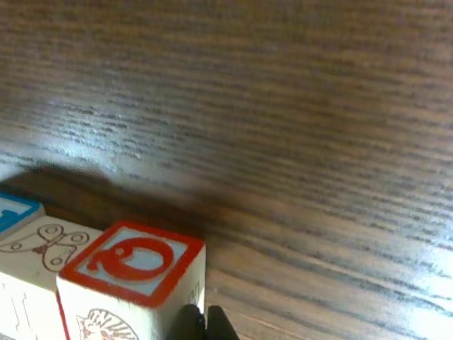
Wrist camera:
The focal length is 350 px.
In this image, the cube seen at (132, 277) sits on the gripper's left.
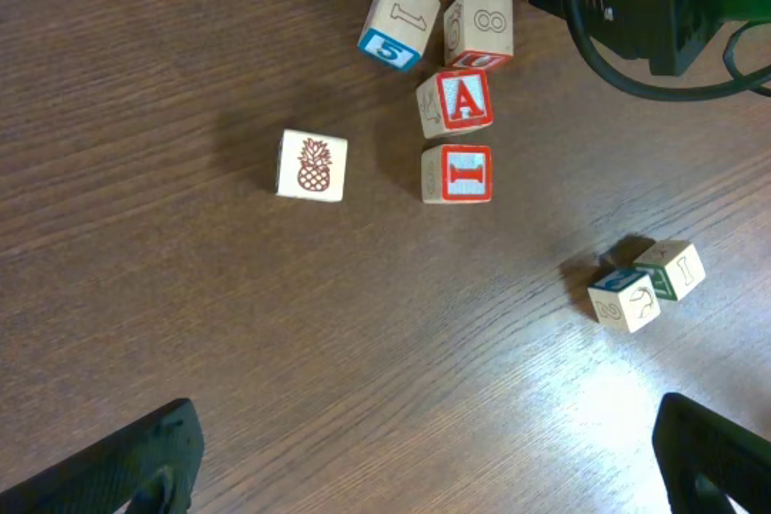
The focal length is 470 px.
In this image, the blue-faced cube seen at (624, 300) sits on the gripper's right.
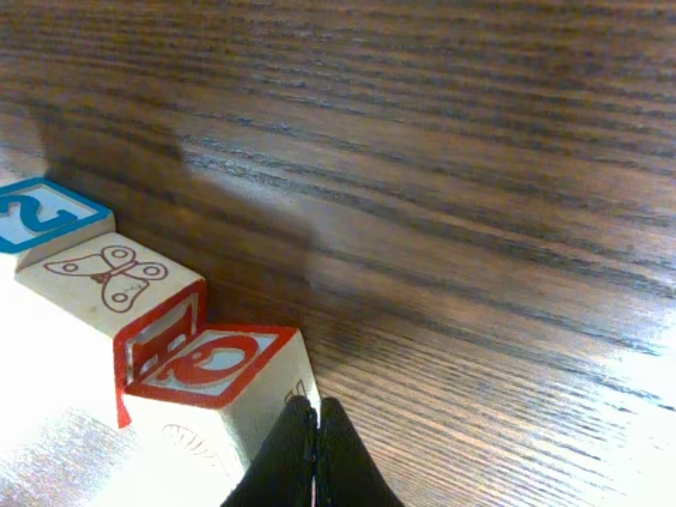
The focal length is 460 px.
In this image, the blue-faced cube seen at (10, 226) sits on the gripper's left.
